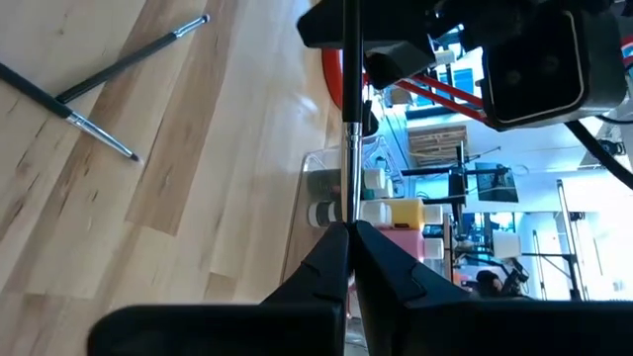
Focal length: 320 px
* **camera range to point <306, 179>:** 17 inches
* **depth at point <16, 81>:** 6 inches
* **front-most of point <252, 231>, point <131, 277>:** point <131, 277>
* **point <144, 262> z-depth:** 9 inches
* **point <194, 164> distance from point <306, 179>:** 8 inches
